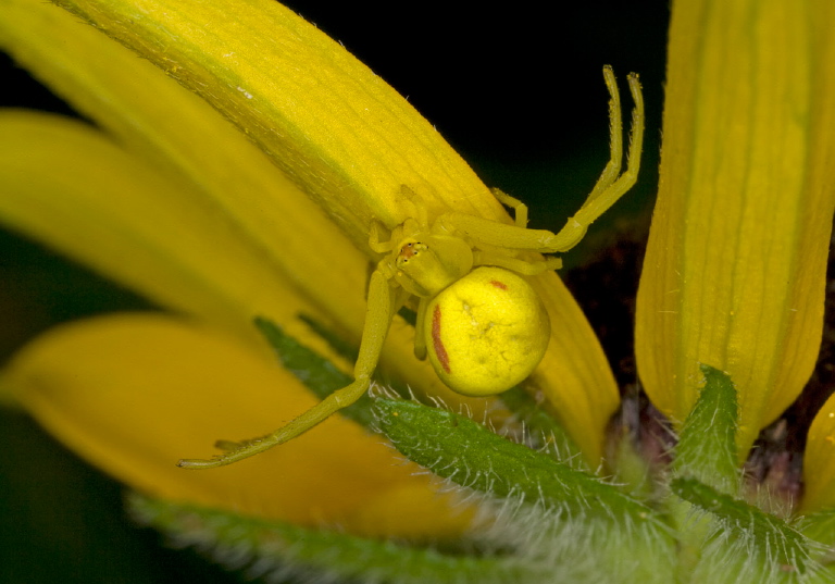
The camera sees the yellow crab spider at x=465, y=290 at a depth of 7.3 centimetres.
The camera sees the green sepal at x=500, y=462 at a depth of 6.3 centimetres.
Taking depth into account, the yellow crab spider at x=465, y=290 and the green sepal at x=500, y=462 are 1.2 centimetres apart.
